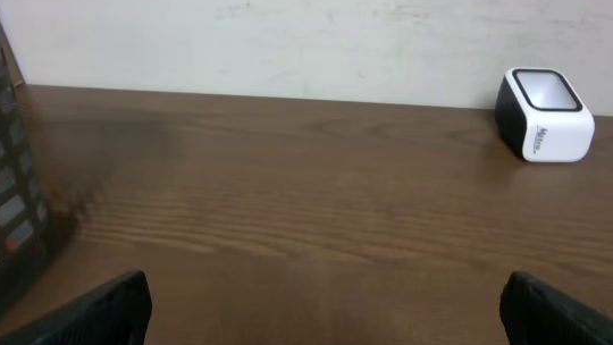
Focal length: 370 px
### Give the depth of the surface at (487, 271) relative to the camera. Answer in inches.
12.2 inches

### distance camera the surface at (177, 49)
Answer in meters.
0.595 meters

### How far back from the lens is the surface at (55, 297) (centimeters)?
29.2 centimeters

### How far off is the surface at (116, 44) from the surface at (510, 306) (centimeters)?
67.2 centimeters

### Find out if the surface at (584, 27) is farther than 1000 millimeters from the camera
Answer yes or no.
no

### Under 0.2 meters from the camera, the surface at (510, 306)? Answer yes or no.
yes

